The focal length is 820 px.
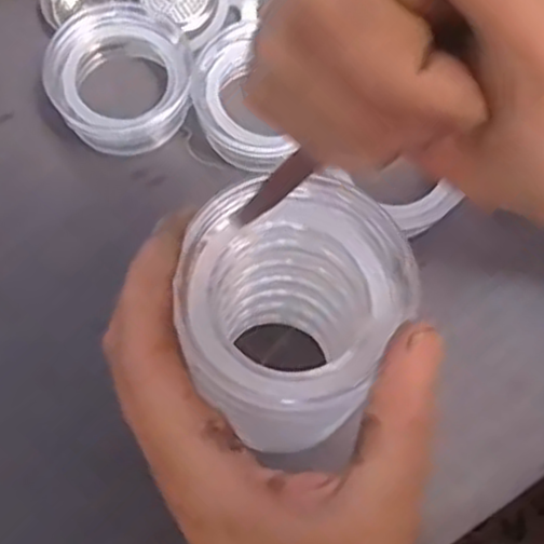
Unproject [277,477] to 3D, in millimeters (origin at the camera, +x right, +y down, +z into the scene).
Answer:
(2, 55, 221)

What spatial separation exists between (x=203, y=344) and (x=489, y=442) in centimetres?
18.5

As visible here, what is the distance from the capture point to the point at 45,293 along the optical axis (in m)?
0.375

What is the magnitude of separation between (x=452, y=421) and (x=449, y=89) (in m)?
0.253

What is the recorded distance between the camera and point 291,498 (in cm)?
21.9

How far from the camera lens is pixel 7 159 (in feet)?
1.292

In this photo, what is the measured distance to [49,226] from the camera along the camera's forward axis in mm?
385

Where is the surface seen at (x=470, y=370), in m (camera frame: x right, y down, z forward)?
(0.090, 0.045, 0.375)

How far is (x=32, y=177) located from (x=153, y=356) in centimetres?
20.8

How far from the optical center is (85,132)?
1.265 feet

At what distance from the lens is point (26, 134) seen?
0.399 metres

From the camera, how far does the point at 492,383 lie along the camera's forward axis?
374 millimetres

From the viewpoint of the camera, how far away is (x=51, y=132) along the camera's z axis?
0.400 metres

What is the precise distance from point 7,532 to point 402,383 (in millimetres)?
201

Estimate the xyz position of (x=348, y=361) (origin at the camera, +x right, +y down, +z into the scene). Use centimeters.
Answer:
(2.1, 2.5, 23.0)

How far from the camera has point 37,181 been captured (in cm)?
39.2
